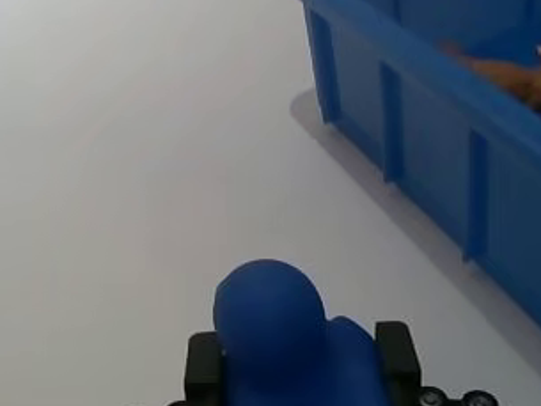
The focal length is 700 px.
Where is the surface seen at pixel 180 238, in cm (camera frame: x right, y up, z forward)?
(-3.2, -1.2, 25.3)

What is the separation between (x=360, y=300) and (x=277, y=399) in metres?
0.066

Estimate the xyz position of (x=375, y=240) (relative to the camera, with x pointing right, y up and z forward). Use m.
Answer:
(0.035, -0.012, 0.240)

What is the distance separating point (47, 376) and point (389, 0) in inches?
7.45

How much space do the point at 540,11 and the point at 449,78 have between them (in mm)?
174

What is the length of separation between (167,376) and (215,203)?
7.4cm

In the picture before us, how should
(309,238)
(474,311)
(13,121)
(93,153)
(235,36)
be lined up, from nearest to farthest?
1. (474,311)
2. (309,238)
3. (93,153)
4. (13,121)
5. (235,36)

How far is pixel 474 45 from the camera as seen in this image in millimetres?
314

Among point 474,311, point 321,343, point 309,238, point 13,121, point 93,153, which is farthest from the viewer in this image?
point 13,121

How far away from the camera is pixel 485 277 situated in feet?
0.731

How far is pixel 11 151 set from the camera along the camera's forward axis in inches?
12.09

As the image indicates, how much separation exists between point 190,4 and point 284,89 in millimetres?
114

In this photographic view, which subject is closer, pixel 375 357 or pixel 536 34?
pixel 375 357

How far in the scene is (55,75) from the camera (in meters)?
0.353

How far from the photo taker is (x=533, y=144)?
6.18 inches

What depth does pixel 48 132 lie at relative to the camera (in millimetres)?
316

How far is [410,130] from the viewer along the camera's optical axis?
22.6 centimetres

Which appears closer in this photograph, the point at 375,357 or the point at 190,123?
the point at 375,357

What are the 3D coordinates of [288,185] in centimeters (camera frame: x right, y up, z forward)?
(0.7, 0.7, 26.7)

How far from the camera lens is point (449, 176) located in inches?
8.46

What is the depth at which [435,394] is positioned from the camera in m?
0.163

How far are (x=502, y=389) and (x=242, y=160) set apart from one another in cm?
13.2

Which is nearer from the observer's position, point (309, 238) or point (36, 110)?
point (309, 238)
